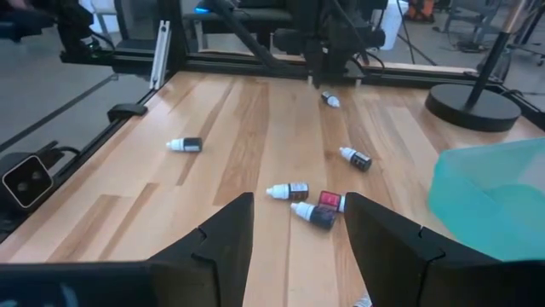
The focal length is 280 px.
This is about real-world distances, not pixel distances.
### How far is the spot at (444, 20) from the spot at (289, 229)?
243.4 inches

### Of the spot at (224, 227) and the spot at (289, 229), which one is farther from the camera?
the spot at (289, 229)

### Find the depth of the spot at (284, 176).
14.2 inches

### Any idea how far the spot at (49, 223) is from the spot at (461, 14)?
242.7 inches

